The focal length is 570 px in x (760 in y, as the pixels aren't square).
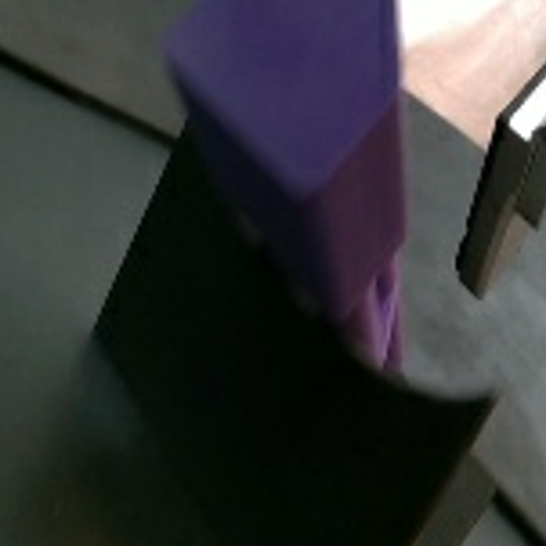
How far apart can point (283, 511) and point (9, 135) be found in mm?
211

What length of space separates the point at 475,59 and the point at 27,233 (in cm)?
49.9

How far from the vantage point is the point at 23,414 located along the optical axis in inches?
6.16

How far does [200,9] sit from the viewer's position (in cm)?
13.3

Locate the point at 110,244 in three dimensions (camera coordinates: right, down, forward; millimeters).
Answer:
(-75, -10, 269)

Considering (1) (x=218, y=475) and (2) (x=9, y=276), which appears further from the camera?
(2) (x=9, y=276)

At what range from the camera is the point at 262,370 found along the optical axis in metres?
0.168

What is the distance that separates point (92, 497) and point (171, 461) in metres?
0.034

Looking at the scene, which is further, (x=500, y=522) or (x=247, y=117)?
(x=500, y=522)

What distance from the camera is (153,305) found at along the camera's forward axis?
19.4cm

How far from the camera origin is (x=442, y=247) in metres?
0.433

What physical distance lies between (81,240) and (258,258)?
11.4 cm

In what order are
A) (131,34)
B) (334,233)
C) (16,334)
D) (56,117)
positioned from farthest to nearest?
(131,34) > (56,117) > (16,334) > (334,233)

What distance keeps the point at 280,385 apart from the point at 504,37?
51.4 cm

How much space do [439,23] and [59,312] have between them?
528mm

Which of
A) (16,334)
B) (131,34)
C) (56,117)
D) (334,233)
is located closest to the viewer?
(334,233)

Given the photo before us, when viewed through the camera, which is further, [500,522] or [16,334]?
[500,522]

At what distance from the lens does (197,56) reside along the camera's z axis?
0.126 metres

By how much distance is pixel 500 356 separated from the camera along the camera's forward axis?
381mm

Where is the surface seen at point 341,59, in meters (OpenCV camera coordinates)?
(0.014, -0.033, 0.116)

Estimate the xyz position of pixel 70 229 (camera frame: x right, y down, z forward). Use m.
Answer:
(-0.088, -0.015, 0.254)

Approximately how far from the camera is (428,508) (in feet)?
0.451

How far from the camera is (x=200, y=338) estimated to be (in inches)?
7.15
